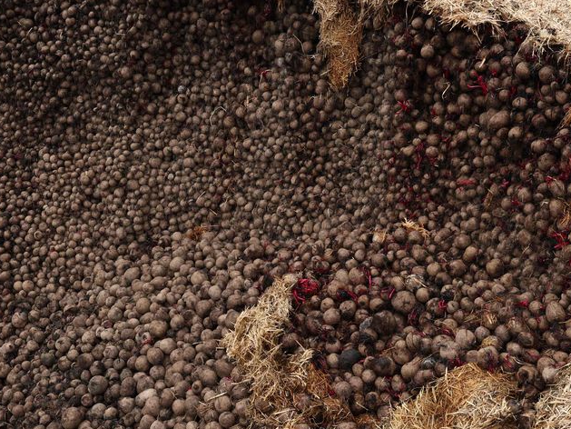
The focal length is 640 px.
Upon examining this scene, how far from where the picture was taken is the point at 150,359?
22.3 feet

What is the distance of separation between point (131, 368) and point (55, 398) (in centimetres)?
89

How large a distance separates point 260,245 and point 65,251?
285cm

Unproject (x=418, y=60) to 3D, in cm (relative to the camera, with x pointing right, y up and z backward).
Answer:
(144, 168, -682)

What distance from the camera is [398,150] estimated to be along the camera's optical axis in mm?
6959

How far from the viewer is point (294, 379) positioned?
595 centimetres

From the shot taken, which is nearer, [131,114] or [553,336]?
[553,336]

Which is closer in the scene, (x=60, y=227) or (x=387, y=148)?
(x=387, y=148)

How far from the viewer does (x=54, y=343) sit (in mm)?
7552

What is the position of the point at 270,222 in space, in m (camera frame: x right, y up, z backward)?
(-0.17, -0.08, -7.80)

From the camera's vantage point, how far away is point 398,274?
251 inches

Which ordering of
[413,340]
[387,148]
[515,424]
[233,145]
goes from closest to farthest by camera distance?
1. [515,424]
2. [413,340]
3. [387,148]
4. [233,145]

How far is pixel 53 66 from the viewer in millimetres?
9865

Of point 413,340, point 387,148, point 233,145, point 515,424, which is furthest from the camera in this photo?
point 233,145

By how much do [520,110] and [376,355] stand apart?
107 inches

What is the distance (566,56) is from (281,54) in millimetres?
3546

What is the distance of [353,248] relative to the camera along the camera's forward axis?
6.79 meters

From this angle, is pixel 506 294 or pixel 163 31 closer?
pixel 506 294

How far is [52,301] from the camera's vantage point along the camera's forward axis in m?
8.10

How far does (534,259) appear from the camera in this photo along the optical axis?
5.81 m

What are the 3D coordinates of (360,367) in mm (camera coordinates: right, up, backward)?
(687, -1373, -5868)

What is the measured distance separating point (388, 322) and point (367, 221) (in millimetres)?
1372

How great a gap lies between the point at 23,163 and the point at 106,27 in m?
2.40
